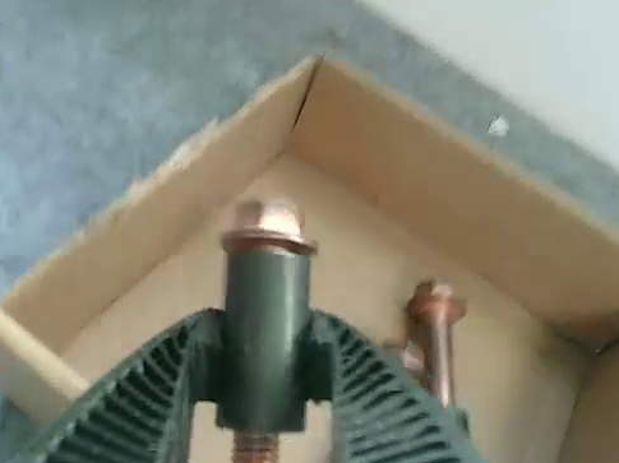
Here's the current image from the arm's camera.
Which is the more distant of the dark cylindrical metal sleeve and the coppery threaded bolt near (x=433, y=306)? coppery threaded bolt
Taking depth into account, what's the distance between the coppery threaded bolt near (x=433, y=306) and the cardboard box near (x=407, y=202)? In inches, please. 1.8
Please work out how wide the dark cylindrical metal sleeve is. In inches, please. 0.6
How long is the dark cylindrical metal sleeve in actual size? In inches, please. 1.4
